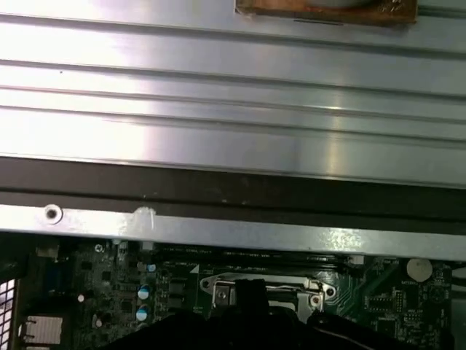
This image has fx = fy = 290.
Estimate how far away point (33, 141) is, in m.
0.238
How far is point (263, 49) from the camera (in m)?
0.251
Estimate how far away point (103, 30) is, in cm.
24.5
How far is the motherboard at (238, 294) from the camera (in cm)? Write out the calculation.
Actual size ≈ 30.7 cm
Edge pixels: (41, 294), (450, 294)
Apparent size = 450 − 41 = 409 px
Depth = focal length × actual size ÷ apparent size = 290 × 30.7 ÷ 409 = 21.8 cm
